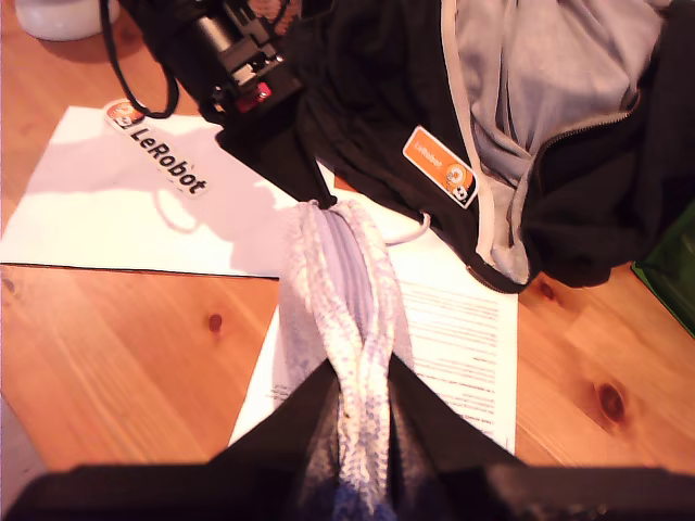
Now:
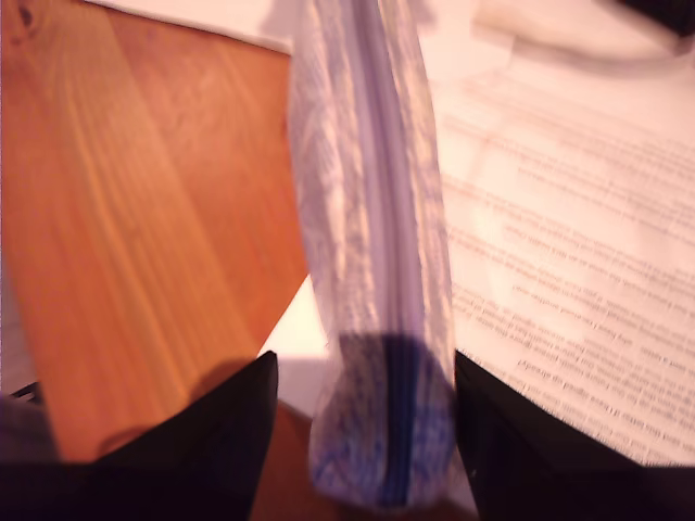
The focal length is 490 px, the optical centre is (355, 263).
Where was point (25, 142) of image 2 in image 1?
[32, 373]
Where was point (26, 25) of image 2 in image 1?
[11, 291]
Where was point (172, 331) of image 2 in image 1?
hidden
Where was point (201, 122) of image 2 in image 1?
[152, 333]
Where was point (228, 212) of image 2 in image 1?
[182, 387]
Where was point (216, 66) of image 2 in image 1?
[153, 294]
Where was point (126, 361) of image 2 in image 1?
hidden
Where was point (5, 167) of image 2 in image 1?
[22, 393]
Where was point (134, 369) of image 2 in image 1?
hidden
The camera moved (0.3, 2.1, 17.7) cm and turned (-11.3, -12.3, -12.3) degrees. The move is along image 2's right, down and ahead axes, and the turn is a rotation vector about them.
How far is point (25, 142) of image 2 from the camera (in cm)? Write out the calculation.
Same point in image 1: (32, 373)
Lens distortion: small
Without the rotation = (32, 373) rotated by (11.3, 12.3, 12.3) degrees = (164, 216)
Parallax in x = 164 - 25 = 139 px
Pixels from centre = 164 - 355 = -191 px
Depth = (focal length * move right - pixels from centre * move ahead) / parallax = (490 * 0.3 - (-191) * 17.7) / 139 = (147 - (-3380.7)) / 139 = 3527.7 / 139 = 25.4 cm
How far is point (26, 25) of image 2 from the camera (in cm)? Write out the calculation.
Same point in image 1: (11, 291)
Lens distortion: small
Without the rotation = (11, 291) rotated by (11.3, 12.3, 12.3) degrees = (155, 140)
Parallax in x = 155 - 26 = 129 px
Pixels from centre = 155 - 355 = -200 px
Depth = (focal length * move right - pixels from centre * move ahead) / parallax = (490 * 0.3 - (-200) * 17.7) / 129 = (147 - (-3540)) / 129 = 3687 / 129 = 28.6 cm
